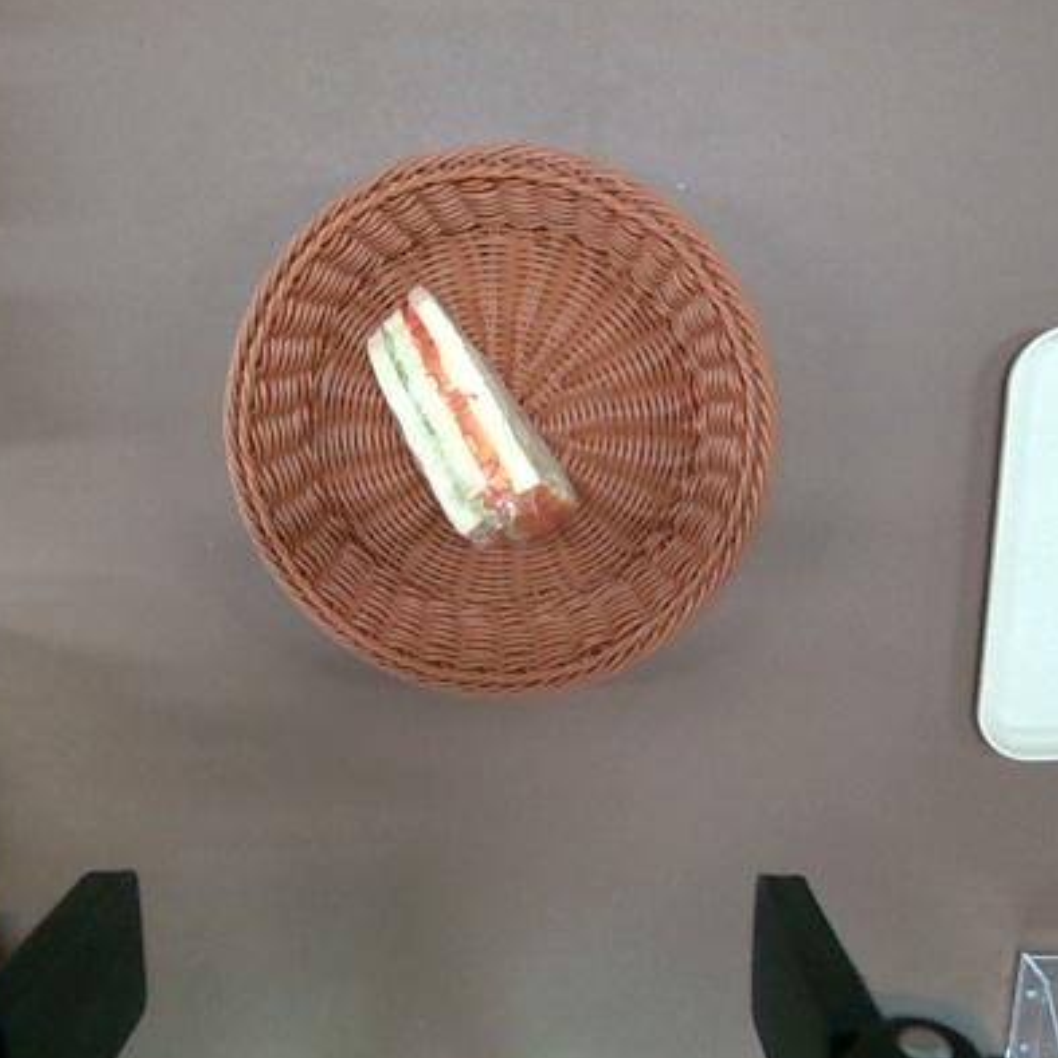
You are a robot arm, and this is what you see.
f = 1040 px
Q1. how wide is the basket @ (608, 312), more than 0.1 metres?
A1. yes

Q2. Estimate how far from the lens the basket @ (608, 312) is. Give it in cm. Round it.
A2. 58 centimetres

